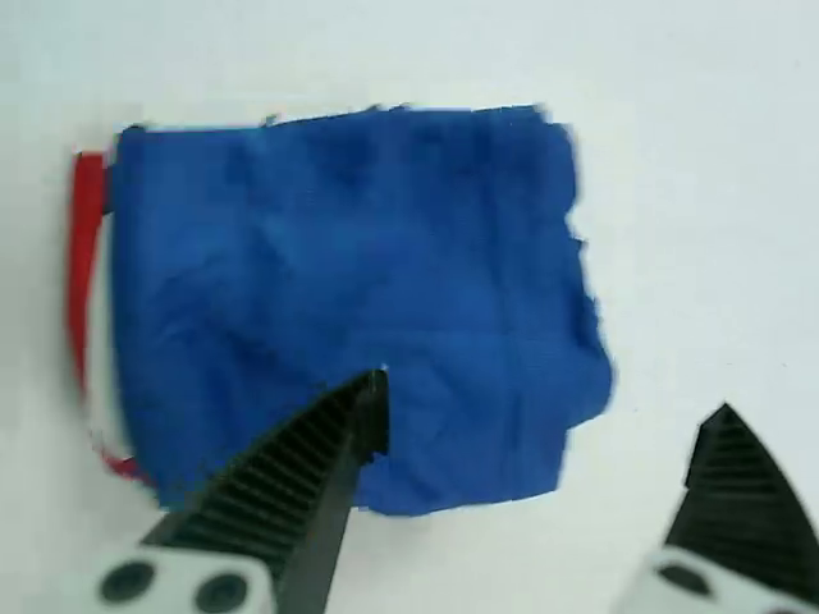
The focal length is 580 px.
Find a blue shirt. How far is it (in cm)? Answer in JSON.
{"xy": [344, 294], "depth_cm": 23.0}
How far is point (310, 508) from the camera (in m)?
0.092
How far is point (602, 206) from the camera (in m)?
0.312
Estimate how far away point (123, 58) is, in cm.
27.6
